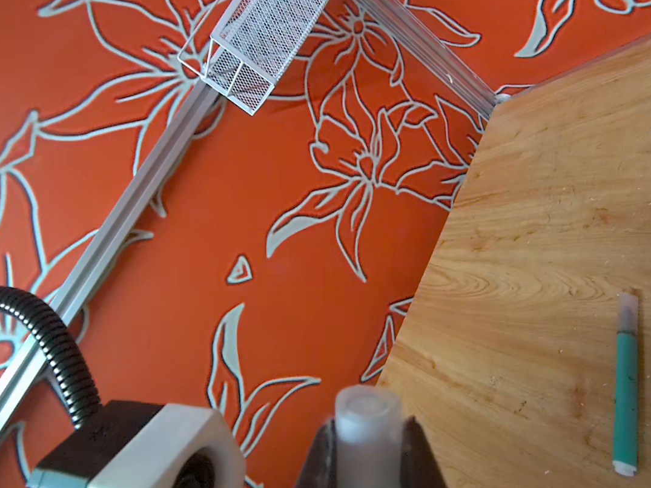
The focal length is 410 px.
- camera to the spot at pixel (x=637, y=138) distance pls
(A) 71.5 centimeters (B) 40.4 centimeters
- B
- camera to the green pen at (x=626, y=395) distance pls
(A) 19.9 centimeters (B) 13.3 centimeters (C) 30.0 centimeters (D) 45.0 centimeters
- C
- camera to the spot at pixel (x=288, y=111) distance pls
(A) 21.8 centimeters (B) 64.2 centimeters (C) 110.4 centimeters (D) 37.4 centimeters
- B
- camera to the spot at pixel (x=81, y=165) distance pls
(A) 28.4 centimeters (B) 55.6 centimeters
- B
